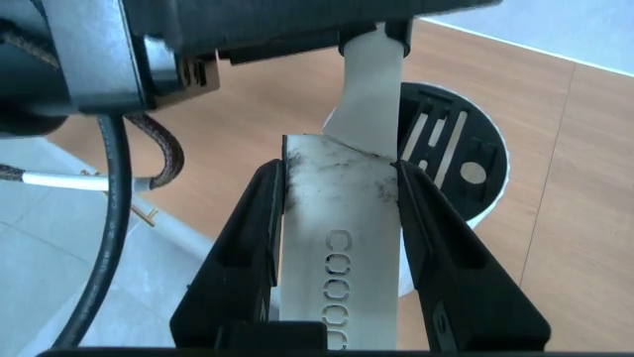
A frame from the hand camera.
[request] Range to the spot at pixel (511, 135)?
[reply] 510 millimeters from the camera.
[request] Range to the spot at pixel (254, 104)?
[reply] 581 millimeters from the camera.
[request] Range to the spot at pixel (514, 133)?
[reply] 513 millimeters from the camera.
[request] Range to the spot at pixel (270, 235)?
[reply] 95 millimeters from the camera.
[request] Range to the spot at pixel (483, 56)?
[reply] 629 millimeters from the camera.
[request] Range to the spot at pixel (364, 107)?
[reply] 131 millimeters from the camera.
